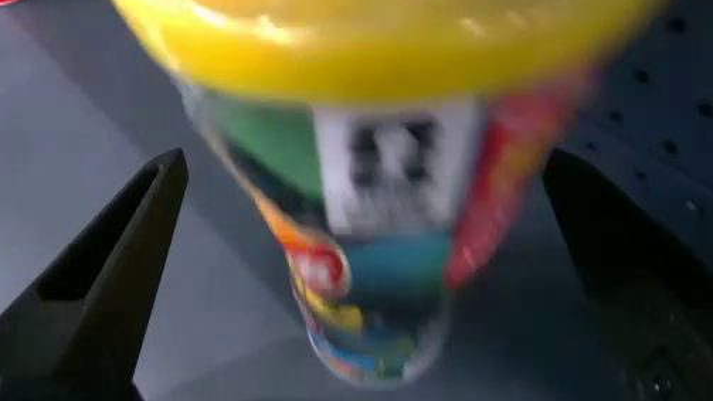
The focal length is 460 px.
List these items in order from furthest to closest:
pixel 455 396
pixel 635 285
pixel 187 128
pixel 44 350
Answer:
pixel 187 128
pixel 455 396
pixel 635 285
pixel 44 350

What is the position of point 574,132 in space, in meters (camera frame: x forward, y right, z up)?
(0.242, 0.110, 0.035)

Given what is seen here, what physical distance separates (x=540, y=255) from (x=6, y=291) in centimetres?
28.4

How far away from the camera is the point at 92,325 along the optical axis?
0.249 ft

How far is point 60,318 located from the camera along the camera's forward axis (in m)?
0.073

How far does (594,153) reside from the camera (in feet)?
0.793

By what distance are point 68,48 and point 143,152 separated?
0.434 feet

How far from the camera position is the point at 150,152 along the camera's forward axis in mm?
287

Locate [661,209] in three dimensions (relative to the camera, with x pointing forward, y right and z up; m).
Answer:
(0.237, 0.148, -0.004)

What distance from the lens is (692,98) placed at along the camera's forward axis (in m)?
0.192

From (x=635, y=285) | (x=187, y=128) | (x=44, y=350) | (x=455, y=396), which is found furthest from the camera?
(x=187, y=128)

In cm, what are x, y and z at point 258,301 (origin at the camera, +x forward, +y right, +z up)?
(23.7, -5.0, -5.1)

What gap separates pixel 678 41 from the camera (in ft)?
0.596

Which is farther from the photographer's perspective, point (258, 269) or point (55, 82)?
point (55, 82)

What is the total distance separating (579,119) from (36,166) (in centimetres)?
31.8

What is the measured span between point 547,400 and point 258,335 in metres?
0.134

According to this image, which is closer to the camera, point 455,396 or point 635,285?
point 635,285

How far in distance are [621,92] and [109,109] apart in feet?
0.991

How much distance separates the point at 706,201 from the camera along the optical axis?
220 mm

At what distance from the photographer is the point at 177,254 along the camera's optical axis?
25.2 centimetres

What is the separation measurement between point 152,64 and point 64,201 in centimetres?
11.9

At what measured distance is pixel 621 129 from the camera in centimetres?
22.3
